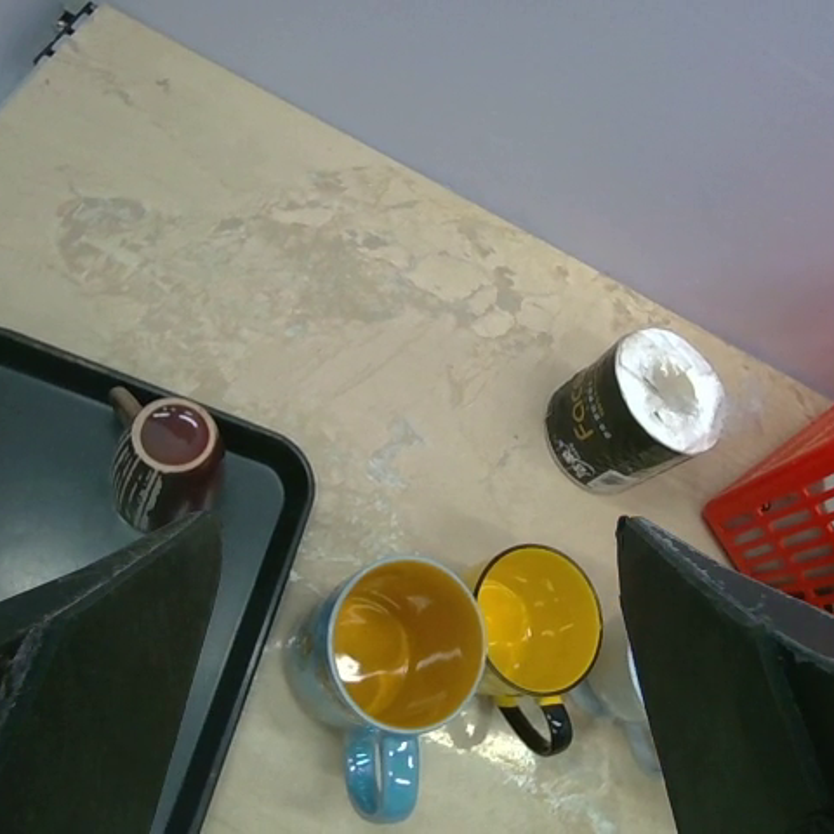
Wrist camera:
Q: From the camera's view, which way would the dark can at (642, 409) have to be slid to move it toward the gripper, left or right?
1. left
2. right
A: 1
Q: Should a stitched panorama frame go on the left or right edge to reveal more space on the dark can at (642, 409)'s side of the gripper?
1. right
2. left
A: 1
